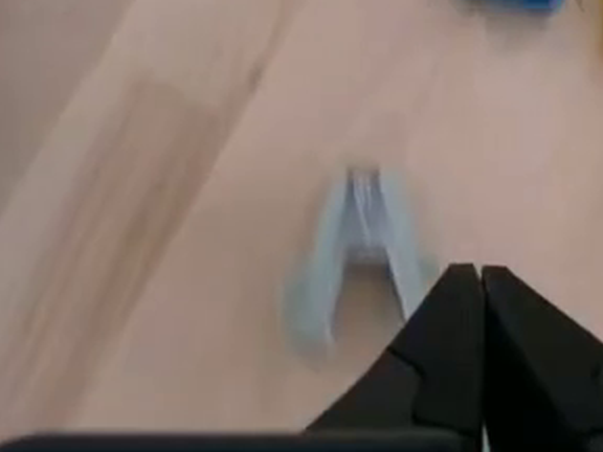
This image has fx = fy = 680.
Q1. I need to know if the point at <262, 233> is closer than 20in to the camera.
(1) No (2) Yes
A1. 2

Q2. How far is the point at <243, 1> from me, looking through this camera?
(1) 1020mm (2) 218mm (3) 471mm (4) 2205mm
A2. 2

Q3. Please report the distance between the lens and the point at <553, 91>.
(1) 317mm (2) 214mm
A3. 2

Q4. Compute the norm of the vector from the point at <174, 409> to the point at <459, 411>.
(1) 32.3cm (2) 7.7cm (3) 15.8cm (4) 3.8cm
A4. 3

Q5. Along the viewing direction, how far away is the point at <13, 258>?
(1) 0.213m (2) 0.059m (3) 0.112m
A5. 1

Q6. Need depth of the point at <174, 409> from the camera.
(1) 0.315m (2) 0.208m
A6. 2

